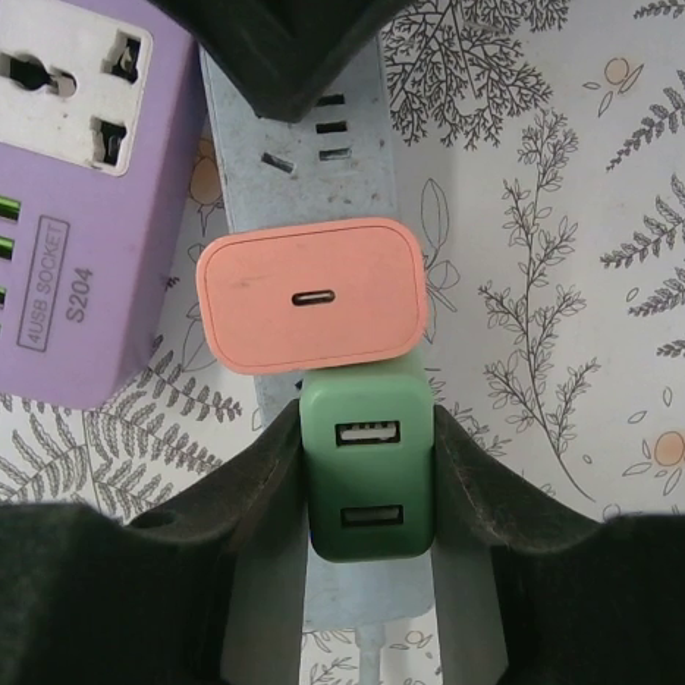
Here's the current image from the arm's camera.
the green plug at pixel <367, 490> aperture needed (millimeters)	25
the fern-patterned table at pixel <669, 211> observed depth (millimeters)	182
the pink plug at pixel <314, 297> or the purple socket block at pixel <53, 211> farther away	purple socket block
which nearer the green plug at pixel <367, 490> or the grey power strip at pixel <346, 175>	green plug
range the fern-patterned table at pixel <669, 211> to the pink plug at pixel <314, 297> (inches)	5.2
